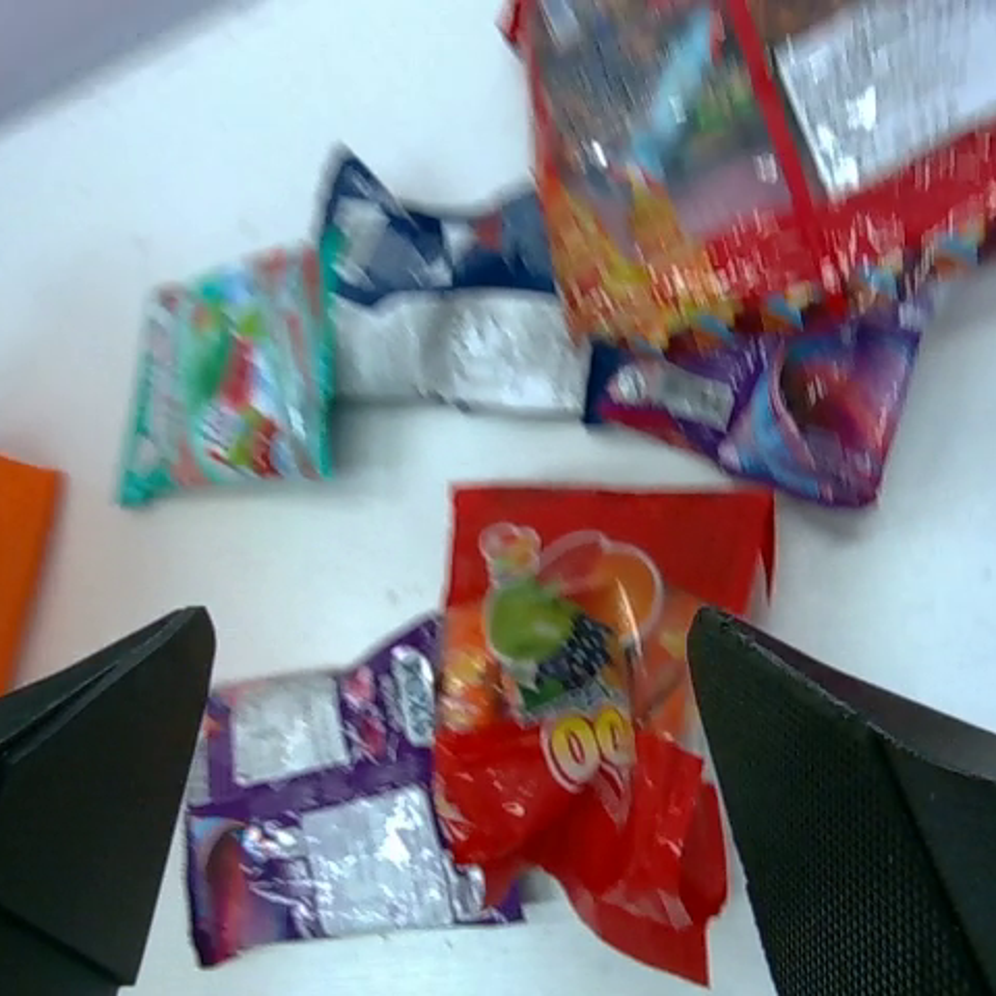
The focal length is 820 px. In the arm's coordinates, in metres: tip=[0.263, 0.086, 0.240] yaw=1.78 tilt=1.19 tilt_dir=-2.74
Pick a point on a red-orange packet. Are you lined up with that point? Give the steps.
Red-orange packet: pixel (592, 727)
Where the gripper would land, going straight down: (626, 664)
Error right in the picture ~ -0.024 m
Error up in the picture ~ -0.020 m
Picture right, in the arm's axes = (cos(yaw), sin(yaw)) = (cos(1.78), sin(1.78)) = (-0.208, 0.978)
Picture up, in the arm's axes = (-sin(yaw), cos(yaw)) = (-0.978, -0.208)
Move = error right * picture right + error up * picture up = -0.024 * (-0.208, 0.978) + (-0.020) * (-0.978, -0.208) = (0.025, -0.019) m
New position = tip + move = (0.263, 0.086) + (0.025, -0.019) = (0.288, 0.067) m
Length of the move = sqrt(0.025**2 + (-0.019)**2) = 0.031 m
Lined up (within 0.02 m)? 0.031 >= 0.02, so no
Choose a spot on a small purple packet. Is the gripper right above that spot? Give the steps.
Small purple packet: pixel (789, 395)
Where the gripper would land, going straight down: (626, 664)
Error right in the picture ~ 0.056 m
Error up in the picture ~ 0.111 m
Picture right, in the arm's axes = (cos(yaw), sin(yaw)) = (cos(1.78), sin(1.78)) = (-0.208, 0.978)
Picture up, in the arm's axes = (-sin(yaw), cos(yaw)) = (-0.978, -0.208)
Move = error right * picture right + error up * picture up = 0.056 * (-0.208, 0.978) + 0.111 * (-0.978, -0.208) = (-0.120, 0.032) m
New position = tip + move = (0.263, 0.086) + (-0.120, 0.032) = (0.143, 0.118) m
Length of the move = sqrt((-0.120)**2 + 0.032**2) = 0.124 m
Lined up (within 0.02 m)? 0.124 >= 0.02, so no
